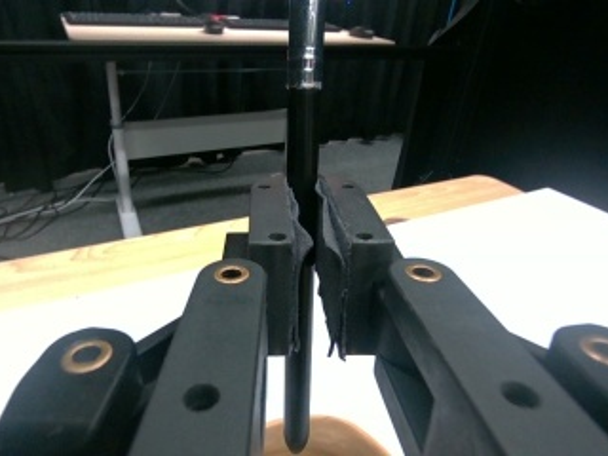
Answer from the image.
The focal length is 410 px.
Operator: Camera-to-spot at (x=303, y=139) range? Use cm. Reply in plain English.
Robot: The depth is 10.9 cm.
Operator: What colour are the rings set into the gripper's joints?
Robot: The rings are a brassy gold colour.
Operator: how far away is the spot at (x=356, y=244) from the camera in this shot
Use cm. Reply in plain English.
Robot: The camera is 8.4 cm from the spot at (x=356, y=244).
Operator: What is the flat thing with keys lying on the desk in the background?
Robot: A keyboard
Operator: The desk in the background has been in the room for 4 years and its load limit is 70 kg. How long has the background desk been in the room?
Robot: The desk has been in the room for 4 years.
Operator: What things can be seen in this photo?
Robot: Gripper jaws, a thin black stick with a silver band, a table with a white surface, a desk, a keyboard, cables, dark curtains
